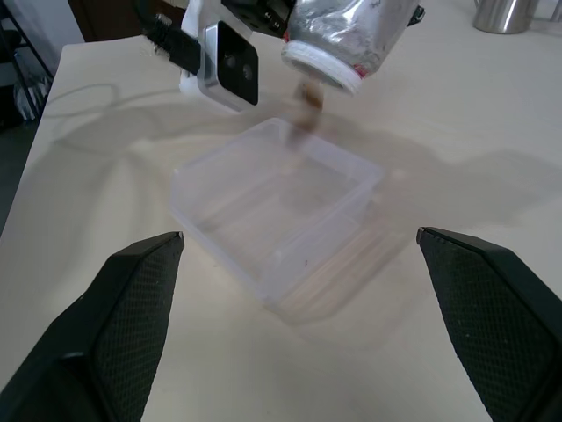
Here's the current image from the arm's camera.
Operator: So how far away from us is point column 545, row 348 in this picture, in centimeters? Roughly is fine. Say it as you would aloud.
Robot: six centimetres
Operator: I'm checking: point column 344, row 61 further than 30 centimetres from the camera? Yes or no?
Robot: no
Operator: How far away from the viewer does point column 165, row 299 sit, in centimeters? Roughly is fine. Say it as you would aloud.
Robot: nine centimetres
Operator: Compared with point column 170, row 142, is point column 192, row 52 farther from the camera? Yes or no?
Robot: no
Operator: Pick the nearer of point column 96, row 122 and point column 353, row 261.
Robot: point column 353, row 261
Operator: Measure point column 96, row 122 to point column 353, row 261, straight line. [centimeters] Roughly is fine. Say it as you would aloud.
Robot: thirty-one centimetres
